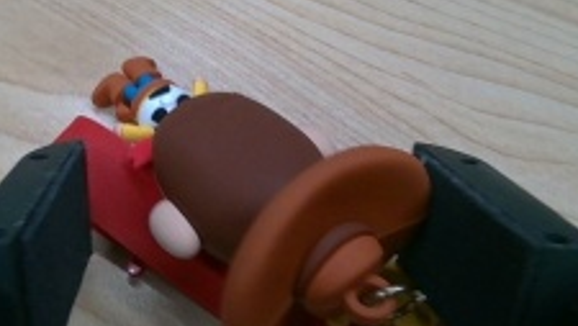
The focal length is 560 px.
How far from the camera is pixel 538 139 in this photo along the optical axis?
0.438ft

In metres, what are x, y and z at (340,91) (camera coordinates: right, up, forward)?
(0.011, 0.017, 0.132)

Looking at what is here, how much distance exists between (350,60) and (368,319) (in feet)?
0.237

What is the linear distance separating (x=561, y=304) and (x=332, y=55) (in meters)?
0.080

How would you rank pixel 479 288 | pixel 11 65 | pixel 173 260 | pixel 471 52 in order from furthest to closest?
pixel 471 52 > pixel 11 65 > pixel 173 260 > pixel 479 288

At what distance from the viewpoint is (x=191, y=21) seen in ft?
0.444

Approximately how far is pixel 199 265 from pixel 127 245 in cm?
1.5

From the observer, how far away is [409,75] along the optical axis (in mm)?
137

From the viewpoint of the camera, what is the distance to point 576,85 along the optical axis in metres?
0.143

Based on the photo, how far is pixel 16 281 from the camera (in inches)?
2.45

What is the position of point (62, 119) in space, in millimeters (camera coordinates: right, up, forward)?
(-50, 10, 118)

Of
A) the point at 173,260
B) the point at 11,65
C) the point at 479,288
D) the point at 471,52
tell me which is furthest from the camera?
the point at 471,52

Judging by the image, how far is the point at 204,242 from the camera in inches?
3.77

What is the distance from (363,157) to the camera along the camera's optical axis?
0.272 ft

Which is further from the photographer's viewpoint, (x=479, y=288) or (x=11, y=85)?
(x=11, y=85)

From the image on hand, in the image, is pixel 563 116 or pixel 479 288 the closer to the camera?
pixel 479 288

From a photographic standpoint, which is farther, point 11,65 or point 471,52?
point 471,52

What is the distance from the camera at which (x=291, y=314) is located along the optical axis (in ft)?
0.276

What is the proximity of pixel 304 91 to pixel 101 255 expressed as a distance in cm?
5.9

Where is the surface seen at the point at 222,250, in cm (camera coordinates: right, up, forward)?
(-1.1, -1.5, 9.3)

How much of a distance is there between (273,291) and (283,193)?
0.045 ft

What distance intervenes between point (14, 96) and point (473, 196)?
0.317 ft

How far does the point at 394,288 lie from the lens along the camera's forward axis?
0.084 meters
